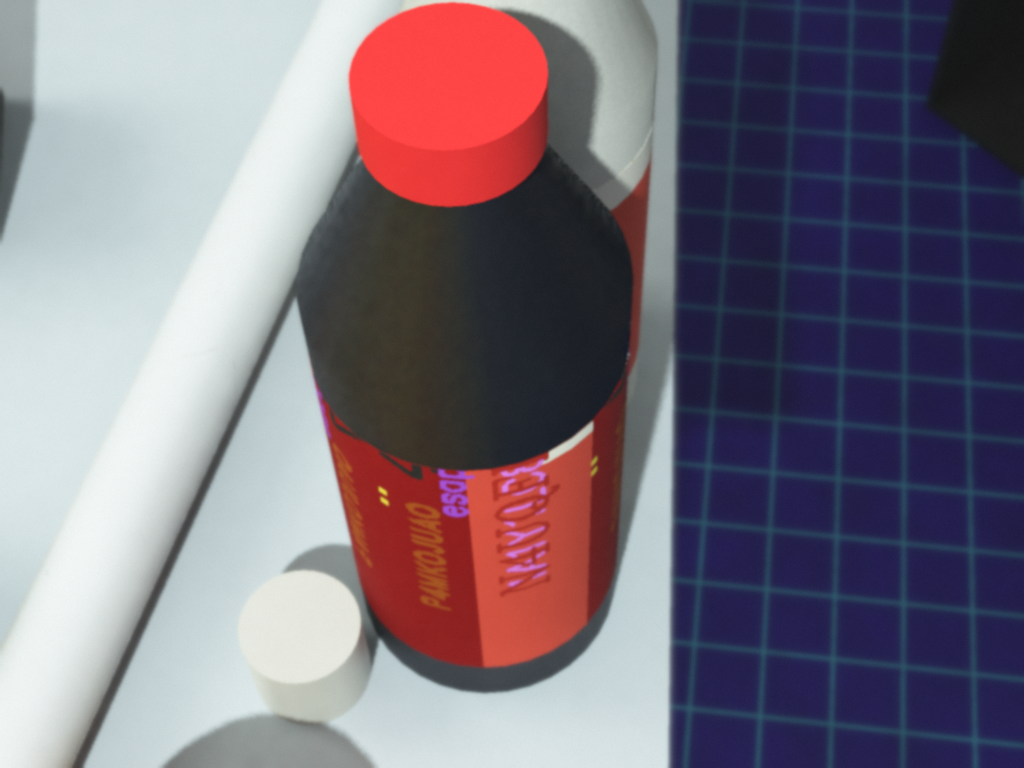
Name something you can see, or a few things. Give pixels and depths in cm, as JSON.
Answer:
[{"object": "cylinder", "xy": [305, 647], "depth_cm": 36.1}]

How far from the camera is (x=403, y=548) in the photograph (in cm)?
32.8

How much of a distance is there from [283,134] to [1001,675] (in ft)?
3.552

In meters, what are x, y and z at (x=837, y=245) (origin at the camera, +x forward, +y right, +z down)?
(1.611, 0.311, -0.132)

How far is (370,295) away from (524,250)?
27 mm

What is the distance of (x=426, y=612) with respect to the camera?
34.9 cm

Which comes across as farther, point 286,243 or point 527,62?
point 286,243

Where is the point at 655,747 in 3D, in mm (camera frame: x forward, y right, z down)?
(372, 32, 80)

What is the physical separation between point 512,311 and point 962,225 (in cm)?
142.2

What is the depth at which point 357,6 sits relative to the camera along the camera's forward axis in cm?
46.2

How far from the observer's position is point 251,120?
47.4cm

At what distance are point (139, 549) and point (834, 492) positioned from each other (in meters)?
1.149

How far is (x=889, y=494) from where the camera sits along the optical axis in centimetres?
146.4

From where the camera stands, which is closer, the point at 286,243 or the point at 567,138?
the point at 567,138

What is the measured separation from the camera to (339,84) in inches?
17.68

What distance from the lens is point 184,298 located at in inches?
16.23

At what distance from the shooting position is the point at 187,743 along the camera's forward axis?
1.232 feet

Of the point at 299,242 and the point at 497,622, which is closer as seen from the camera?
the point at 497,622
